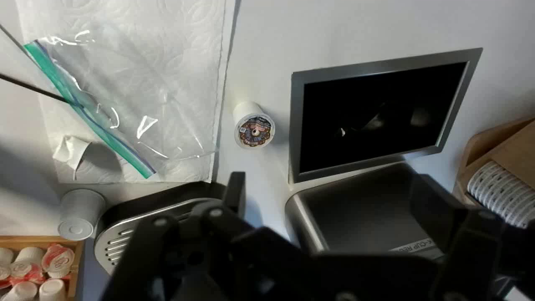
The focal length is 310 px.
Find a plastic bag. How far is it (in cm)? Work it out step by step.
Location: (138, 114)
Endpoints: (92, 129), (149, 65)
Size in pixels = sqrt((149 - 92)^2 + (129 - 65)^2) = 86 px
Actual size: about 9.2 cm
Depth = focal length * actual size / size in pixels = 310 * 9.2 / 86 = 33.2 cm
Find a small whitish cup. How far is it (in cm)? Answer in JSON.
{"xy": [56, 283], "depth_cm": 40.9}
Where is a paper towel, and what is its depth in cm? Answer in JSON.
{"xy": [177, 30], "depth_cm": 31.0}
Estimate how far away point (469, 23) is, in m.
0.403
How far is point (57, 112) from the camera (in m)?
0.325
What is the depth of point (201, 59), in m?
0.333
